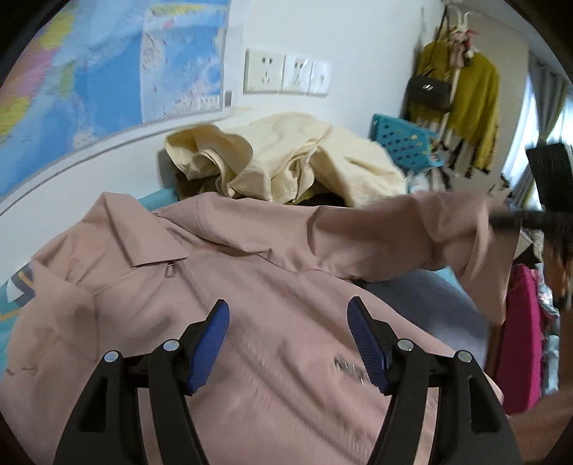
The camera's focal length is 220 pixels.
> I'm trying to figure out if the surface at [324, 299] or the surface at [368, 95] is closer to the camera. Which?
The surface at [324, 299].
> Find the depth of the surface at [298, 130]. Don't use digits.
Thirty-four centimetres.
> Camera distance of the surface at [243, 138]? Don't use digits.
Twenty-five centimetres.
